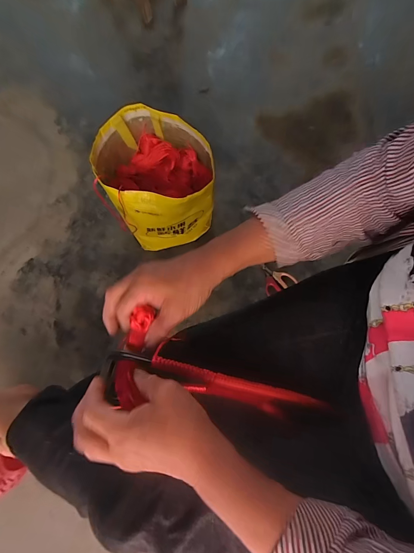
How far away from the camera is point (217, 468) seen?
0.835ft

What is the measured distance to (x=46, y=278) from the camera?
30.51 inches

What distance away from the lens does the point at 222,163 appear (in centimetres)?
85.3

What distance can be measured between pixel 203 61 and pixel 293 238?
849mm

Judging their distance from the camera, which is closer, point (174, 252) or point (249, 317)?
point (249, 317)

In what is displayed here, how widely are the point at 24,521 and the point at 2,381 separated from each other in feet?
1.024

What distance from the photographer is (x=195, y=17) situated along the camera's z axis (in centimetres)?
97.3

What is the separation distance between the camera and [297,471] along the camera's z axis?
12.60 inches

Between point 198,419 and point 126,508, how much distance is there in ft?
0.491

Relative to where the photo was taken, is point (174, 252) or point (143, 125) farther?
point (174, 252)

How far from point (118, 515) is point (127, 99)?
0.997m

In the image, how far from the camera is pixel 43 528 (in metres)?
0.667

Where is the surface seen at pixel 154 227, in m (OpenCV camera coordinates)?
(-0.119, -0.112, 0.669)

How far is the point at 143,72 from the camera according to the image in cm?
97.5

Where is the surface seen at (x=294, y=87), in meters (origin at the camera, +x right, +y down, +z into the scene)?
(0.273, -0.588, 0.915)

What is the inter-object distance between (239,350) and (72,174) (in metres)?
0.740

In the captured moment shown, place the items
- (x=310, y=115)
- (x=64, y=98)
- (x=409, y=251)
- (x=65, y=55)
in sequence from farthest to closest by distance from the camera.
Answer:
(x=64, y=98) → (x=65, y=55) → (x=310, y=115) → (x=409, y=251)

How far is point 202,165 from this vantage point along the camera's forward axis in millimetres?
697

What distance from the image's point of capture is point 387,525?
0.272 meters

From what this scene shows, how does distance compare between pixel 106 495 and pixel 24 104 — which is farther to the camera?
pixel 24 104

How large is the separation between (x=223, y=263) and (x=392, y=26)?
106.3 centimetres

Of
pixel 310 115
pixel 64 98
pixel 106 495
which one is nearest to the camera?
pixel 106 495

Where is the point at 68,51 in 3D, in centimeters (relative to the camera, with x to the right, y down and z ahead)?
(-46.3, -75.3, 98.5)
